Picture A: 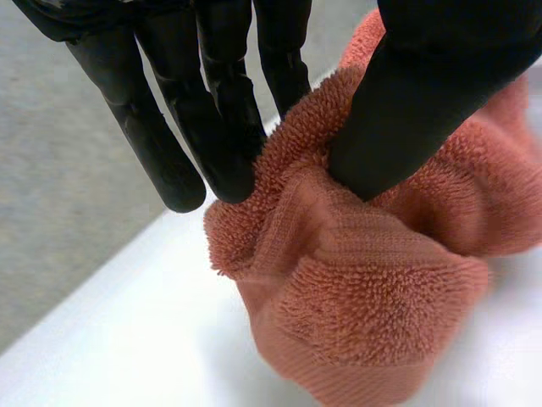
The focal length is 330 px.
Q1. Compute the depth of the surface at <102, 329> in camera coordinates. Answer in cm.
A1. roughly 40.9 cm

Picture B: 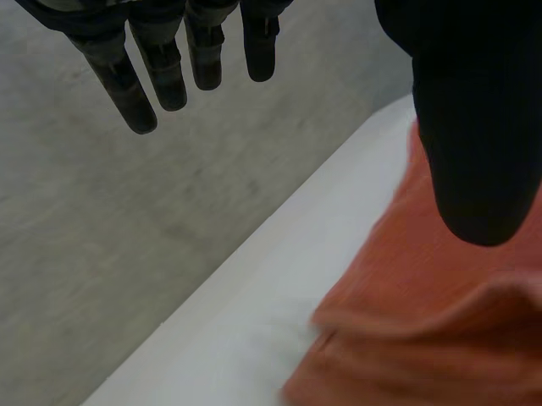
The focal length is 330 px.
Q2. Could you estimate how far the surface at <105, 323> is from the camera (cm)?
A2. roughly 54.7 cm

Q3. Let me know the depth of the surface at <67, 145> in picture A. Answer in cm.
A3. roughly 56.1 cm

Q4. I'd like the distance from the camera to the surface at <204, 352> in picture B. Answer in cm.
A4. roughly 38.9 cm

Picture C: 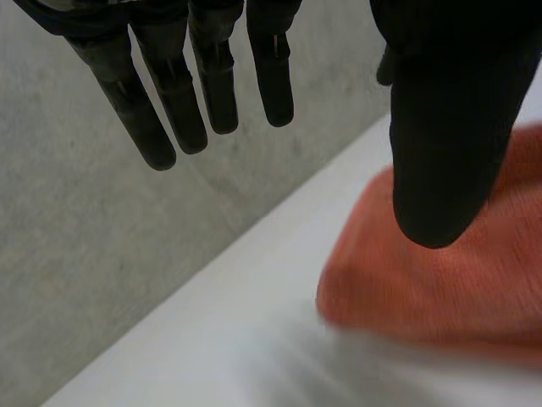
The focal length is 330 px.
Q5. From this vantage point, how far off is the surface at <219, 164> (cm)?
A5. roughly 65.8 cm

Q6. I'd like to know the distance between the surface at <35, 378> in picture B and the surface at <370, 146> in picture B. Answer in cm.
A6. roughly 68.3 cm

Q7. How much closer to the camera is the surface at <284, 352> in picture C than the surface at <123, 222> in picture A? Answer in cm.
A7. 32.5 cm

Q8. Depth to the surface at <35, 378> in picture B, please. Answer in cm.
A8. roughly 49.4 cm

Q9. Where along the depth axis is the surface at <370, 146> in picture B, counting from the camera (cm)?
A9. roughly 64.8 cm

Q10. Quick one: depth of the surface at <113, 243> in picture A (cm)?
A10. roughly 61.6 cm

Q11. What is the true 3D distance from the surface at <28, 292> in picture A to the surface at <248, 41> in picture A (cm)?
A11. roughly 64.3 cm

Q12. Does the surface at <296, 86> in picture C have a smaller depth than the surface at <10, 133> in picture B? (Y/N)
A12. N

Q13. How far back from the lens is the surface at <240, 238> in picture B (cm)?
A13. roughly 68.0 cm

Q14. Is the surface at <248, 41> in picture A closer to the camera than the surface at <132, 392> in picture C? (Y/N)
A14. N

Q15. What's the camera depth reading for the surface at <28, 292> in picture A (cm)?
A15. roughly 55.1 cm

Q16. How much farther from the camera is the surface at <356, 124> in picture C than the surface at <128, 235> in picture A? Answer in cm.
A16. 16.0 cm

